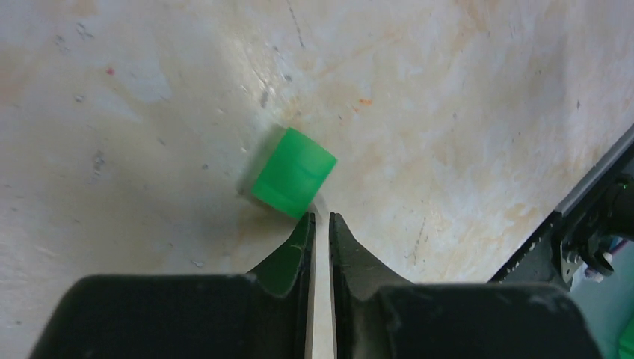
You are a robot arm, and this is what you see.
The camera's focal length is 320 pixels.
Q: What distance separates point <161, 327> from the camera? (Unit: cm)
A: 3 centimeters
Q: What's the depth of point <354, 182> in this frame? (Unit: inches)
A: 6 inches
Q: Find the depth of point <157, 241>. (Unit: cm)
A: 12 centimeters
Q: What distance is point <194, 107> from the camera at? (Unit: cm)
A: 12 centimeters
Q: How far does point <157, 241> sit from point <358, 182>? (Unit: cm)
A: 9 centimeters
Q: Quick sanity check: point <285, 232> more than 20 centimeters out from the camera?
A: no
